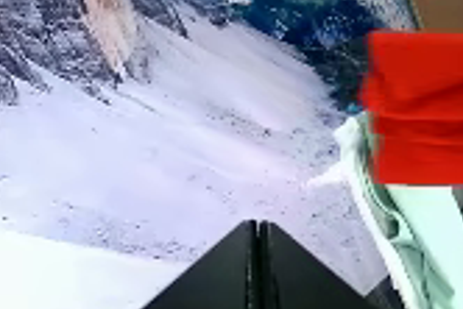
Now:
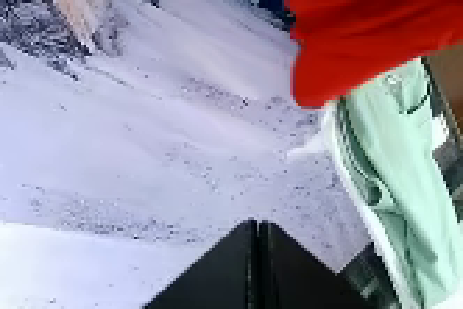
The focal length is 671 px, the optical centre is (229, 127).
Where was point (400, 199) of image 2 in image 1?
[417, 232]
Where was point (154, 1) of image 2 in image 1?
[184, 32]
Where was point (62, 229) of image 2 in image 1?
[88, 246]
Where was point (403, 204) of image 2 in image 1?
[420, 238]
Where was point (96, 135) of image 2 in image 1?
[124, 157]
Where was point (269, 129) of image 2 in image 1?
[289, 158]
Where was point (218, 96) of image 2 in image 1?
[242, 124]
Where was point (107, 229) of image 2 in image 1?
[131, 249]
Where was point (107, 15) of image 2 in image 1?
[139, 44]
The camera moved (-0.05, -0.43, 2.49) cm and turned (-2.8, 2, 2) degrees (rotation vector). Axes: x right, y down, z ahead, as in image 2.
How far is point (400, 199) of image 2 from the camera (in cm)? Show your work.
In image 1: (417, 232)
Lens distortion: small
Without the rotation = (417, 232) rotated by (2.8, -2, -2) degrees = (394, 192)
Disparity in y = 192 - 199 = -7 px, too small to triangulate
Depth ≈ 77.1 cm
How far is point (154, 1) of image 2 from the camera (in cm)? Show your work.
In image 1: (184, 32)
Lens distortion: small
Without the rotation = (184, 32) rotated by (2.8, -2, -2) degrees = (156, 0)
Disparity in x = 156 - 154 = 2 px, too small to triangulate
Depth ≈ 68.3 cm
